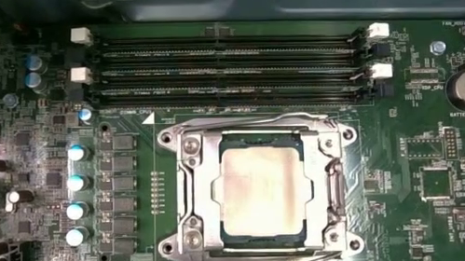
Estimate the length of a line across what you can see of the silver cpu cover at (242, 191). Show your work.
True size ≈ 8.2 cm
Edge pixels: (177, 195), (343, 187)
Apparent size = sqrt((343 - 177)^2 + (195 - 187)^2) = 166 px
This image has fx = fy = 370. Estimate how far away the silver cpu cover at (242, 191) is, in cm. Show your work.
Depth = focal length * true size / apparent size = 370 * 8.2 / 166 = 18.3 cm
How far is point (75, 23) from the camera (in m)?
0.20
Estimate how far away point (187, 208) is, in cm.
18.3
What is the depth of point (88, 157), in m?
0.19
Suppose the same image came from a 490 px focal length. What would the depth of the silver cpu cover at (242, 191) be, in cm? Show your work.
Depth = focal length * true size / apparent size = 490 * 8.2 / 166 = 24.2 cm
